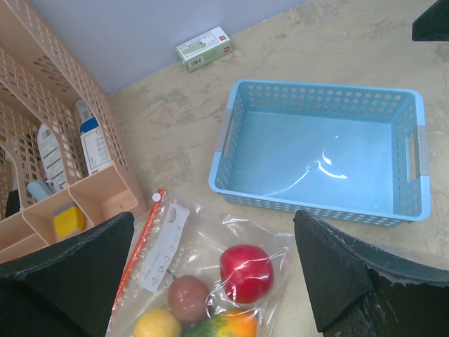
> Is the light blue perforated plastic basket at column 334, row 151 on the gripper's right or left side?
right
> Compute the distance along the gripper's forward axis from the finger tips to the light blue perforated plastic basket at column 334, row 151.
10.5 in
